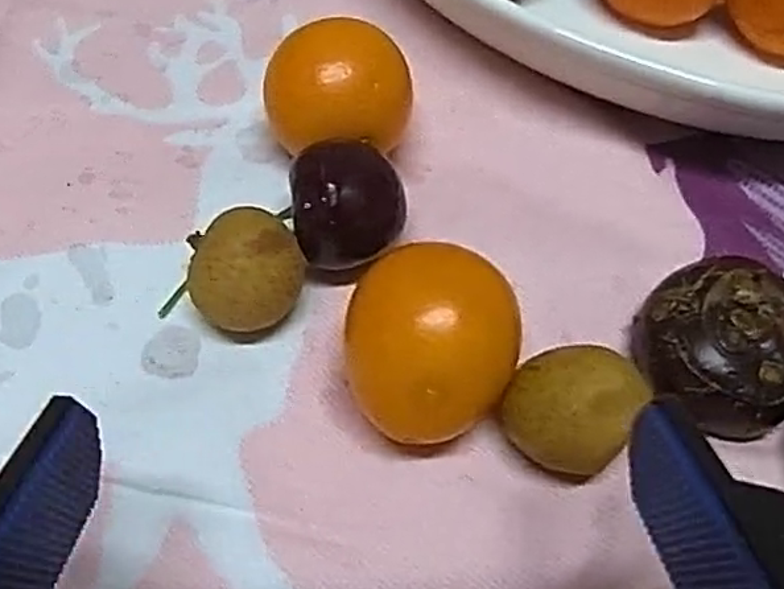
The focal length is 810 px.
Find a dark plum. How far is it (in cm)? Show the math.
Pixel: (347, 192)
Endpoints: (344, 141), (352, 268)
Size in pixels = sqrt((352 - 344)^2 + (268 - 141)^2) = 127 px
True size: about 2.8 cm
Distance = focal length * true size / size in pixels = 810 * 2.8 / 127 = 17.9 cm
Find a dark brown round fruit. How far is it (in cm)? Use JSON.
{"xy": [721, 334], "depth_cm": 15.8}
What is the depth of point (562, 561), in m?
0.140
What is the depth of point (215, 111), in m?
0.222
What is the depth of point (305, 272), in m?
0.185
